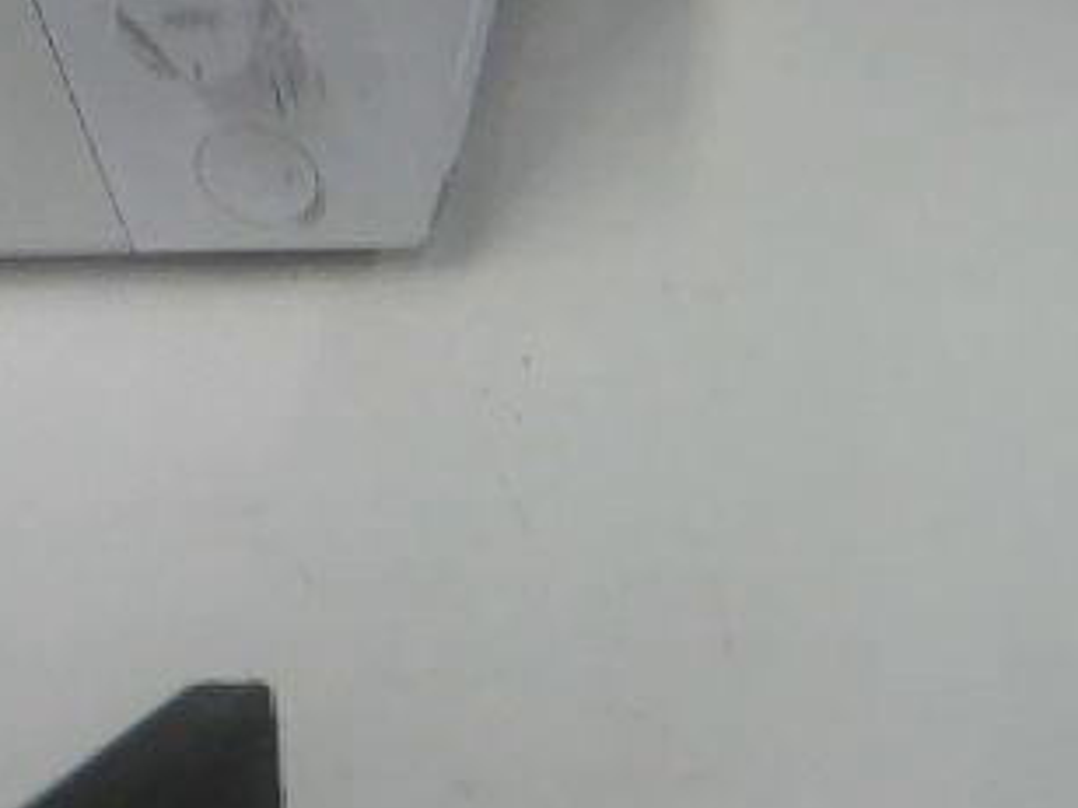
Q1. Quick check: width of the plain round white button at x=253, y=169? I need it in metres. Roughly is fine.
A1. 0.04

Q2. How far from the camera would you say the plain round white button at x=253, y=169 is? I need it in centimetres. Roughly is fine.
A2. 52

